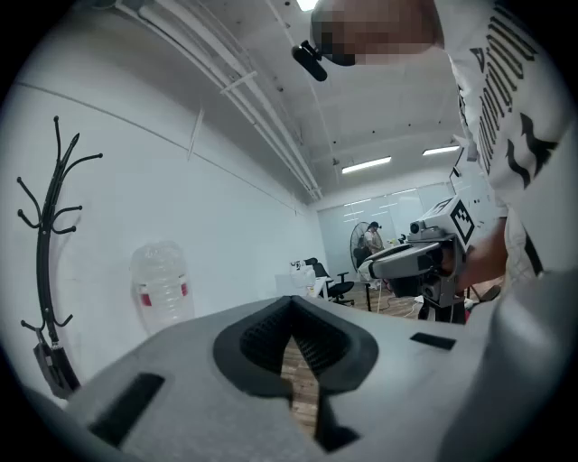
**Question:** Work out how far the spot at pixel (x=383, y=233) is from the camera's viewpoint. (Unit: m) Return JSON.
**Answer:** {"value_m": 3.01}

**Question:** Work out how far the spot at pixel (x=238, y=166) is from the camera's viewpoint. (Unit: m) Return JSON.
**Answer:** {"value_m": 1.49}

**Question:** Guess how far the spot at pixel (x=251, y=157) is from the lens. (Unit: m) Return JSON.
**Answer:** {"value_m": 1.77}

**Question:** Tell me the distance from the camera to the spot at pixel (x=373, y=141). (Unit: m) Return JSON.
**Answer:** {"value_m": 2.43}

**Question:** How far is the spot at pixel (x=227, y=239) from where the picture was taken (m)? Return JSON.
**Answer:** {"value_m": 1.17}

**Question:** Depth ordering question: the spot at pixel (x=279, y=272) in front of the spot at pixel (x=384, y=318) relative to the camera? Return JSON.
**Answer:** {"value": false}

